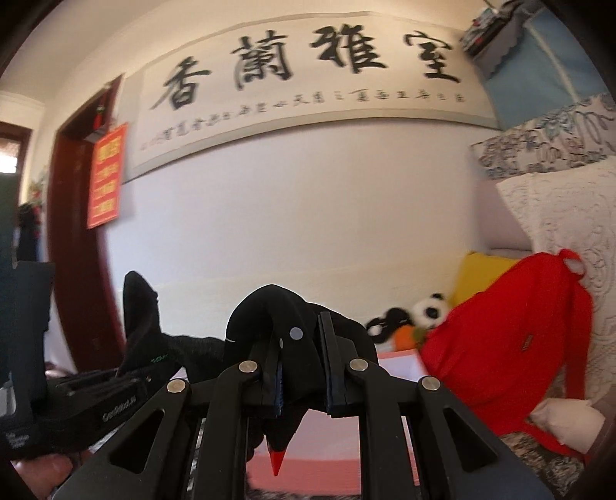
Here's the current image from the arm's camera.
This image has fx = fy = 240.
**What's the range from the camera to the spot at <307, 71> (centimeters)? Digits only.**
75.7

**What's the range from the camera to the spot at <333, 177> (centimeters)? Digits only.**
79.4

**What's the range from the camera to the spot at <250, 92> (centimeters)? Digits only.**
78.7

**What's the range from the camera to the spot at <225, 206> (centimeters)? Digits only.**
83.3

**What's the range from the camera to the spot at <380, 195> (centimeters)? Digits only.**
78.5

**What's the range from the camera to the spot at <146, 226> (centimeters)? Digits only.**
86.9

